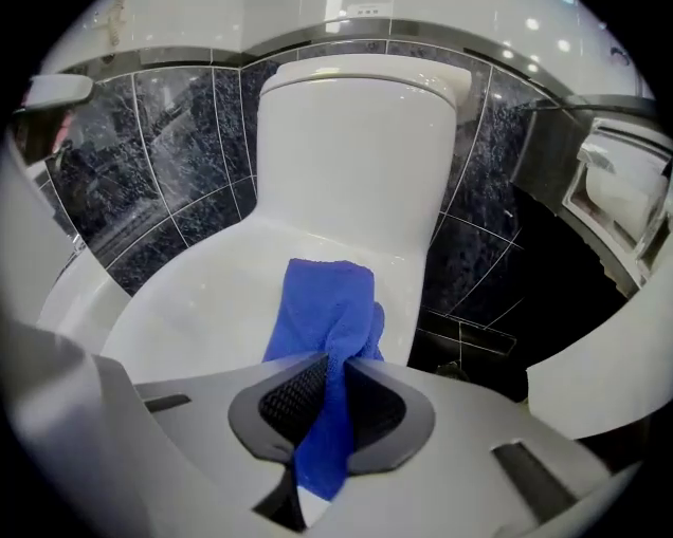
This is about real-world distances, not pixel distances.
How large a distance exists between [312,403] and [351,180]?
271 mm

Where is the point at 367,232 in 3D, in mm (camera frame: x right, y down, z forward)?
(54, -65, 274)

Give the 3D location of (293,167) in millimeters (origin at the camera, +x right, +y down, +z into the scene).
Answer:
(-76, -180, 252)

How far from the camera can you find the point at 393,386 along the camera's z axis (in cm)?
6.4

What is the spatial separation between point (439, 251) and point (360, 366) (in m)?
0.493

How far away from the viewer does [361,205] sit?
251mm

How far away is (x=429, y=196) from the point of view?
0.227 m

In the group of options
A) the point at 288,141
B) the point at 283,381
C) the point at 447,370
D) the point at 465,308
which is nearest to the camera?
the point at 283,381

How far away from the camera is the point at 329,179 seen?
0.241m

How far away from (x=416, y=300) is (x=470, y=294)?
47.1cm

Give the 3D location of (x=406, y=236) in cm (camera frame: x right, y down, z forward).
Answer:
(12.4, -5.8, 26.8)

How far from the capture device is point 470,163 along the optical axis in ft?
0.888

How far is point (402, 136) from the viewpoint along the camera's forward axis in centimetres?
17.2

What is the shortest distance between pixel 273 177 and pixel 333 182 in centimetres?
13.7

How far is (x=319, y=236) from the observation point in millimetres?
303

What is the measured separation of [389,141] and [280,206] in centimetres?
23.7

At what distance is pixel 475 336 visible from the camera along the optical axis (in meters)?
0.553

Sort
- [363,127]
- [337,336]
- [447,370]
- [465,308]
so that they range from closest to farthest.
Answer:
[337,336] → [363,127] → [447,370] → [465,308]

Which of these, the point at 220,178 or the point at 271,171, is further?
the point at 220,178

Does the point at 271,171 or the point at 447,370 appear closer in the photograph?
the point at 271,171

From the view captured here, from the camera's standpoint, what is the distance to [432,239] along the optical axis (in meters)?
0.442

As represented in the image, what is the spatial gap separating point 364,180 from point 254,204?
0.568 metres

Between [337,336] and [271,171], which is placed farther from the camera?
[271,171]
